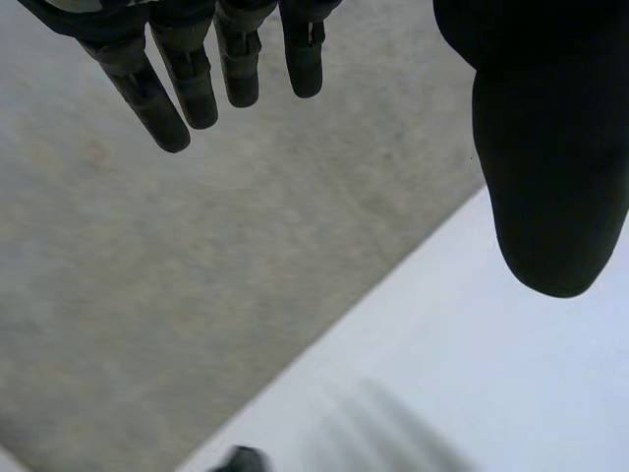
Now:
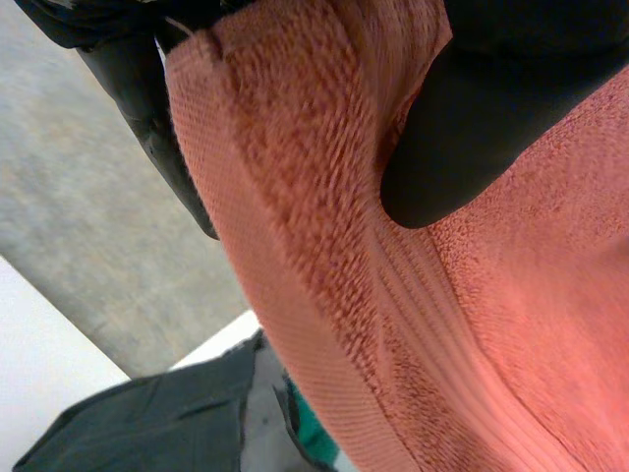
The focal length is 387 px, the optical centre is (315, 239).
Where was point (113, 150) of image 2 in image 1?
[64, 233]
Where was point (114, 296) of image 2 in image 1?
[68, 411]
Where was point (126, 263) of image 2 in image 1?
[82, 367]
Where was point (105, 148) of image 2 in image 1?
[55, 232]
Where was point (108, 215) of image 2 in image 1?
[59, 310]
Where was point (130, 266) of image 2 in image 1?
[87, 371]
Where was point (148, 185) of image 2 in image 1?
[107, 269]
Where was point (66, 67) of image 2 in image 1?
[8, 145]
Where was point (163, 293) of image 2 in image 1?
[130, 401]
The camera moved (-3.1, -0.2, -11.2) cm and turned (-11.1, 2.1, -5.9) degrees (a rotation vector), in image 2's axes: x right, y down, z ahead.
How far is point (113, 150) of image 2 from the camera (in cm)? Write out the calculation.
Match in image 1: (64, 233)
Lens distortion: small
With the camera's turn undone = (64, 233) rotated by (11.1, -2.1, 5.9) degrees = (42, 127)
Shift in x = 42 - 113 = -71 px
Pixels from centre = 42 - 315 = -273 px
Depth = (focal length · move right - pixels from centre · move ahead) / shift = (387 · (-3.1) - (-273) · (-11.2)) / (-71) = (-1199.7 - 3057.6) / (-71) = -4257.3 / (-71) = 60.0 cm
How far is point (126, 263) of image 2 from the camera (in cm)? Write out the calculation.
Match in image 1: (82, 367)
Lens distortion: small
With the camera's turn undone = (82, 367) rotated by (11.1, -2.1, 5.9) degrees = (64, 265)
Shift in x = 64 - 126 = -62 px
Pixels from centre = 64 - 315 = -251 px
Depth = (focal length · move right - pixels from centre · move ahead) / shift = (387 · (-3.1) - (-251) · (-11.2)) / (-62) = (-1199.7 - 2811.2) / (-62) = -4010.9 / (-62) = 64.7 cm
